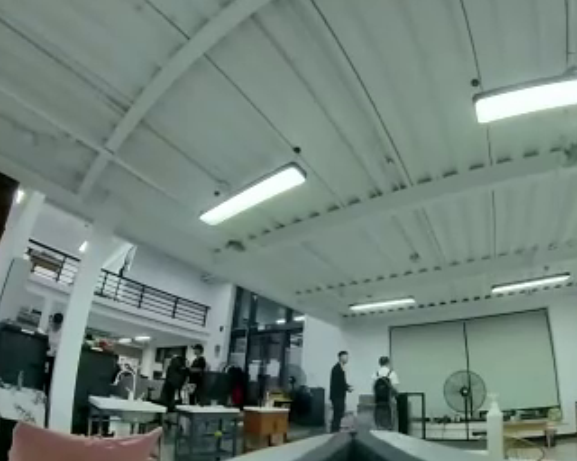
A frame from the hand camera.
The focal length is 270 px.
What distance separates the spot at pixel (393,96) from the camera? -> Around 177.2 centimetres.
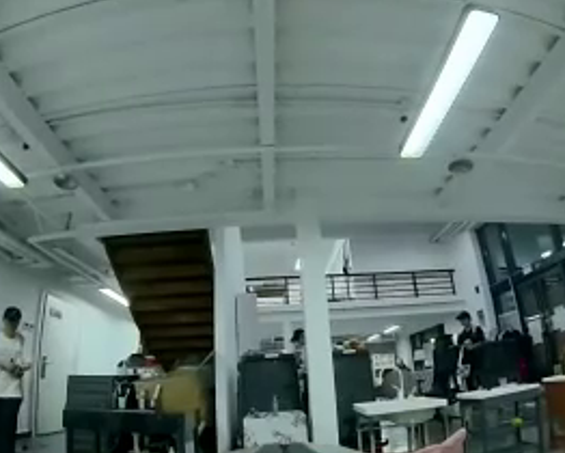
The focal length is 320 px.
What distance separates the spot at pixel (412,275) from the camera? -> Around 597.8 centimetres.
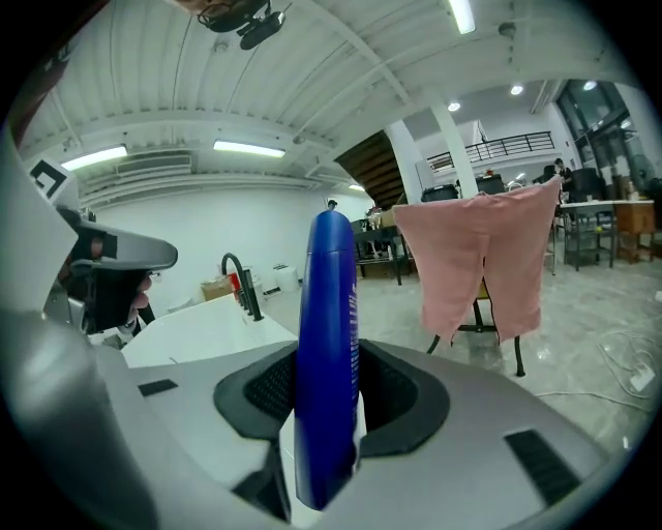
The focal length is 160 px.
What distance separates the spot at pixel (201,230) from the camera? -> Around 256.3 centimetres.
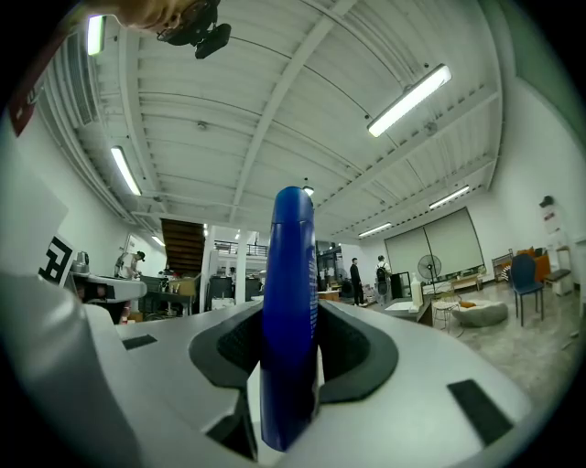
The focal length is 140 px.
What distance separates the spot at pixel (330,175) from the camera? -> Around 239.3 centimetres.
